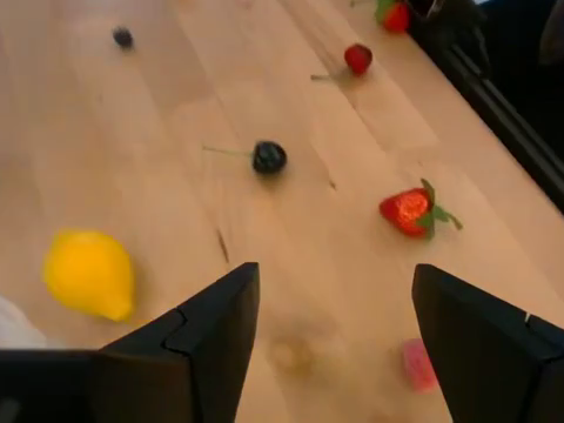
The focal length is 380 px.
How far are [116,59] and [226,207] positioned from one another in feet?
0.545

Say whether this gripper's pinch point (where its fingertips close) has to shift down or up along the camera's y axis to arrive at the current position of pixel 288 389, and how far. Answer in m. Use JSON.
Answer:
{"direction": "down", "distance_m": 0.079}

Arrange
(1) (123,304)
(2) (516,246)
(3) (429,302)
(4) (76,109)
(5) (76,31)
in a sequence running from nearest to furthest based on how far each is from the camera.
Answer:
(3) (429,302), (1) (123,304), (2) (516,246), (4) (76,109), (5) (76,31)

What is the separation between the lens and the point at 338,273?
9.55 inches

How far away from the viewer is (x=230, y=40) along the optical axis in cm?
33.3

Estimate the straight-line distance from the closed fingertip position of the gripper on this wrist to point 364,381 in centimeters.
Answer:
13.5

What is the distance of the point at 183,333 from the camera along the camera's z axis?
0.066 m

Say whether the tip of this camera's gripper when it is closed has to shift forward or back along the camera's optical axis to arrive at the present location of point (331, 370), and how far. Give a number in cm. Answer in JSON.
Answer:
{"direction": "forward", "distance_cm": 10.7}

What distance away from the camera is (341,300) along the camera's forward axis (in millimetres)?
235

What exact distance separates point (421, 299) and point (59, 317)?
21.1 cm

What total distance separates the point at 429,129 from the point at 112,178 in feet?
0.790

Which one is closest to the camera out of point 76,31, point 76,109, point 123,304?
point 123,304

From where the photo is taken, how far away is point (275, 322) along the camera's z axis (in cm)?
22.7

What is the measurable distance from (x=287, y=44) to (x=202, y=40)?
2.88 inches

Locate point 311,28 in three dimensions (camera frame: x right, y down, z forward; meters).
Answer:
(0.027, -0.166, 0.346)

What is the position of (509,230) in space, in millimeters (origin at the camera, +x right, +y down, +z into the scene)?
(161, 14, 263)

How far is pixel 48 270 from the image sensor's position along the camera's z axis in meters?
0.203

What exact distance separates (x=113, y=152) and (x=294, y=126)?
0.437 ft

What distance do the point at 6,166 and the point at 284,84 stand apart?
0.211 meters

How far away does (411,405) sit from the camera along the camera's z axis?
8.24 inches

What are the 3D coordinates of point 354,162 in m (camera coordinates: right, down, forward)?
(0.054, -0.036, 0.282)

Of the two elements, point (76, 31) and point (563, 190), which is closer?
point (563, 190)

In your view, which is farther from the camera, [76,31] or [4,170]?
[76,31]

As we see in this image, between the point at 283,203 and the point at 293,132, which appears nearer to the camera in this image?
the point at 283,203

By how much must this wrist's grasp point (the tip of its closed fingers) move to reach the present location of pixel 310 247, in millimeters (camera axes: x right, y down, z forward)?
(5, 3, 141)

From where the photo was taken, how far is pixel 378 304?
0.769 feet

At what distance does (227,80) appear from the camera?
31.2cm
